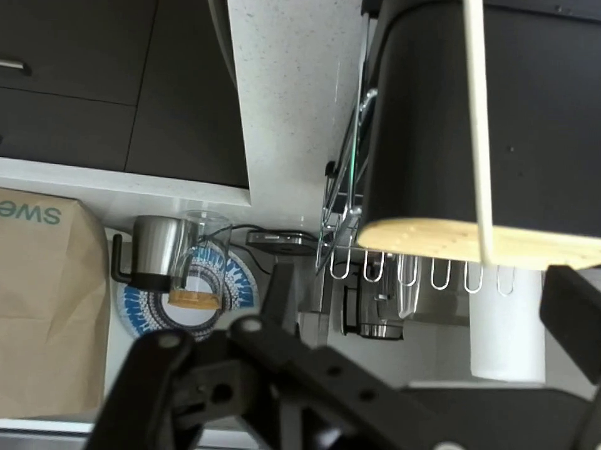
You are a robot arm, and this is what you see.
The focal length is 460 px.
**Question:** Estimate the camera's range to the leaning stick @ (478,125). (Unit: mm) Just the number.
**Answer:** 139

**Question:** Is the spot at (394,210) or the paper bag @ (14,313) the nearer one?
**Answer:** spot at (394,210)

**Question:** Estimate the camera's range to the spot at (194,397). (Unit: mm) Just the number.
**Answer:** 112

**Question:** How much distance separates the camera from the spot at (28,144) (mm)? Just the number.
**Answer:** 995

